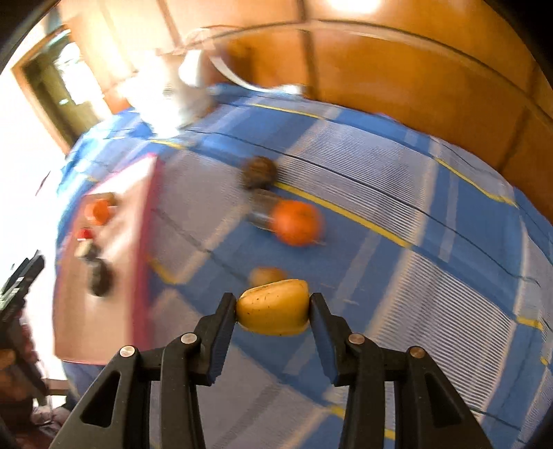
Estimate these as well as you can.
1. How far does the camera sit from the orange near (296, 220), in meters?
Around 0.172 m
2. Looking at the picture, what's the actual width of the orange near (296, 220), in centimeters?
Around 4.4 cm
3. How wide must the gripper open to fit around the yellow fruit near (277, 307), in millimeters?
Around 38 mm
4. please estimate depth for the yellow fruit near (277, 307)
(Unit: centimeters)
Around 10.2 cm
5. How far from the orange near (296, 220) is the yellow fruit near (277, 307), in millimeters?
Around 87 mm
